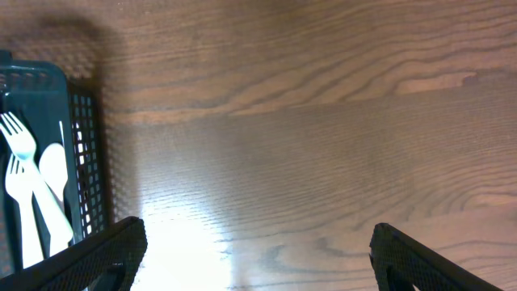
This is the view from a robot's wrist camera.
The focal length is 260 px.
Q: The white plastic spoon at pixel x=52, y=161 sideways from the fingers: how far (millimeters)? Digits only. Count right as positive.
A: -238
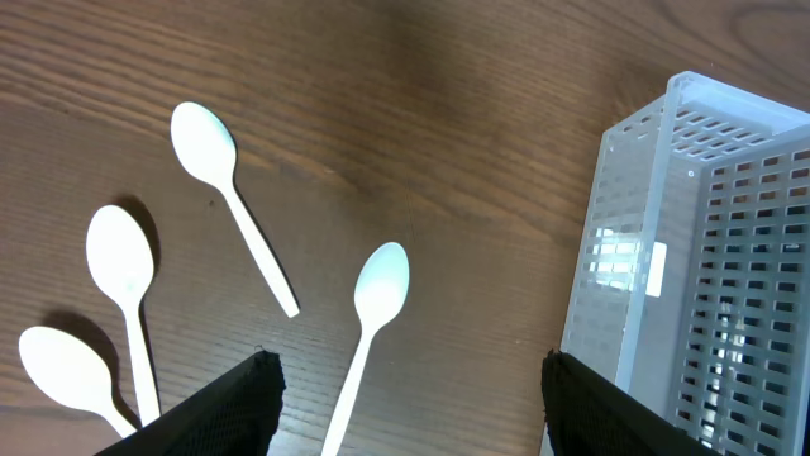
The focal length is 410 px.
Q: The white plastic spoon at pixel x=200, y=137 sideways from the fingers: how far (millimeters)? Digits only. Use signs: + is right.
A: -146
